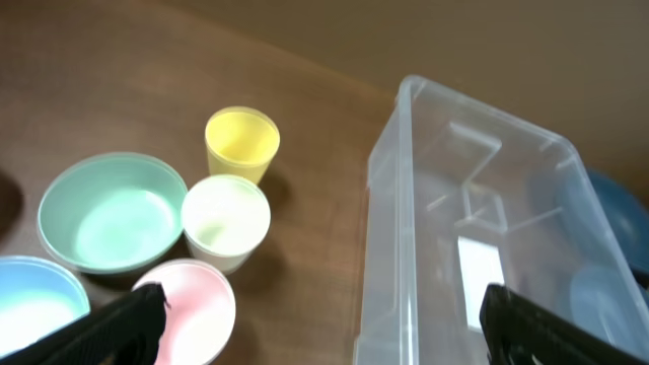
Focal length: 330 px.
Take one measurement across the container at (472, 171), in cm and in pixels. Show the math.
Actual span ≈ 28.2 cm
Opposite edges: (368, 220), (605, 220)
Apparent span = 605 - 368 = 237 px
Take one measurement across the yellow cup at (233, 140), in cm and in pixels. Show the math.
Actual span ≈ 7.4 cm
Opposite edges: (205, 135), (276, 150)
Apparent span = sqrt((276 - 205)^2 + (150 - 135)^2) = 73 px
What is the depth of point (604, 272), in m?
0.364
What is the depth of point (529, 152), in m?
0.480
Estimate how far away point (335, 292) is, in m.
0.371
